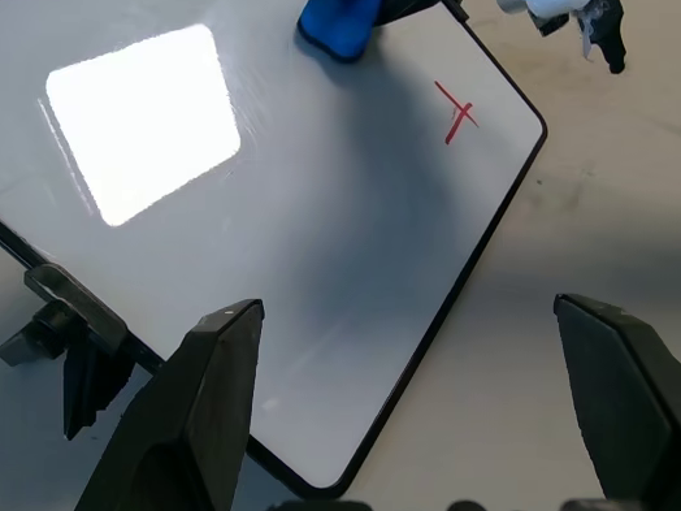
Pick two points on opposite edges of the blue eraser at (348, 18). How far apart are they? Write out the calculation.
Actual size ≈ 3.4 cm
Edges: (307, 5), (371, 26)
Apparent size = √((371 - 307)² + (26 - 5)²) = 67 px
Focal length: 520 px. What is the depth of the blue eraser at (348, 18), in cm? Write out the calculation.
Distance from the camera = focal length · actual size / apparent size = 520 · 3.4 / 67 = 26.4 cm
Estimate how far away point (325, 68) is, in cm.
26.2
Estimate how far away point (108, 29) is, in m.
0.205
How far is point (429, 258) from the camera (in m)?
0.259
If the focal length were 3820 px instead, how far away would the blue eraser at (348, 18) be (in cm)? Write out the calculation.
Distance from the camera = focal length · actual size / apparent size = 3820 · 3.4 / 67 = 193.9 cm
